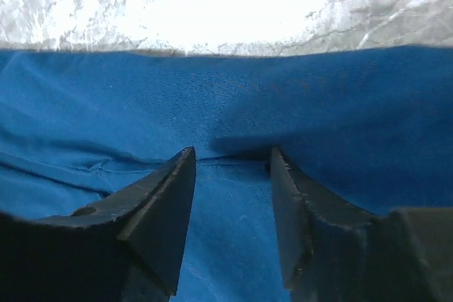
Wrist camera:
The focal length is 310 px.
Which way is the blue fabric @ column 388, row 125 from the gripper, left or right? right
